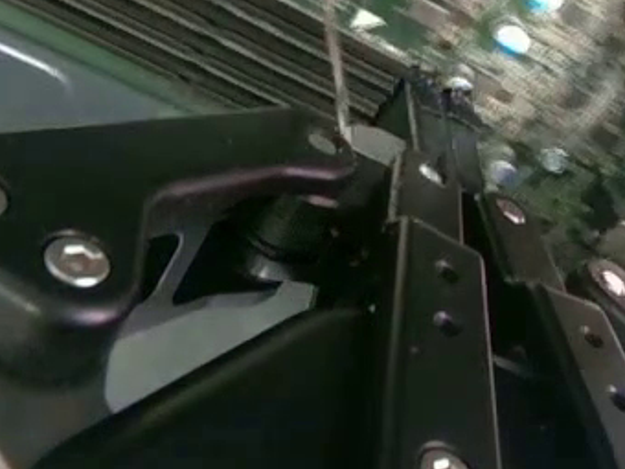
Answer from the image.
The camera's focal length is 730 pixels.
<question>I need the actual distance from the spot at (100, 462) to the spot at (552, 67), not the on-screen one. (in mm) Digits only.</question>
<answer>179</answer>
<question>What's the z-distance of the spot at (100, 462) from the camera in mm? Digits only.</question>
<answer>61</answer>
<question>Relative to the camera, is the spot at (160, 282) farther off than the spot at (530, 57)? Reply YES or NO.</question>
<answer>NO</answer>
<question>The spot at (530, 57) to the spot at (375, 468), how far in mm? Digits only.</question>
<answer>165</answer>
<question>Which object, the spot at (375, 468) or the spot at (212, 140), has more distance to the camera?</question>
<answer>spot at (212, 140)</answer>
